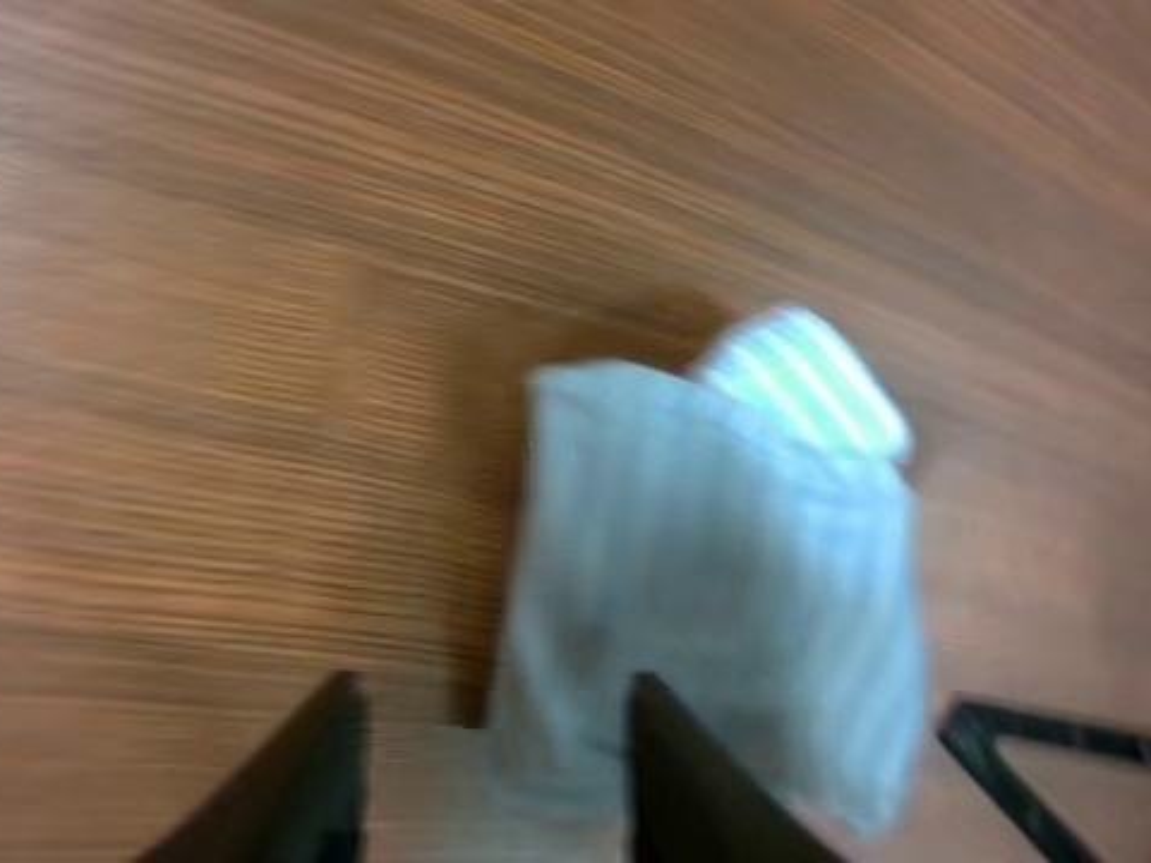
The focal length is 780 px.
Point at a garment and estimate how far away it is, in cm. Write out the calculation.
Location: (718, 564)
Opposite edges: (518, 550), (913, 577)
Apparent size = √((913 - 518)² + (577 - 550)²) = 396 px
Physical size ≈ 10.2 cm
Distance from the camera = focal length · physical size / apparent size = 780 · 10.2 / 396 = 20.1 cm
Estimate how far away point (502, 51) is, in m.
0.192
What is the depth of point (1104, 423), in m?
0.298
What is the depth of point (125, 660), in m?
0.186
